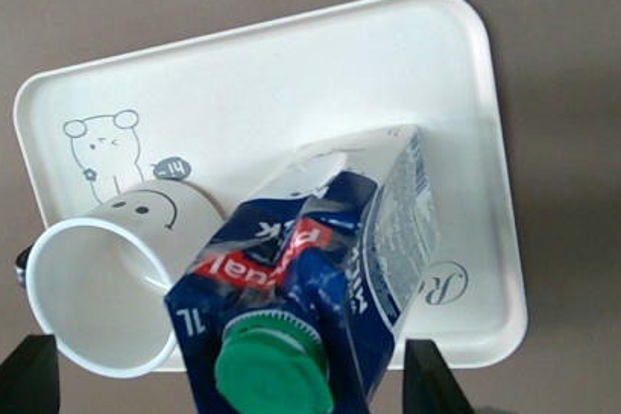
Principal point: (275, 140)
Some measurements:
1. the fingertips are the origin. camera axes are x right, y down, z forward. where is the white cup, in centimetres?
(-10.3, 2.5, 21.8)
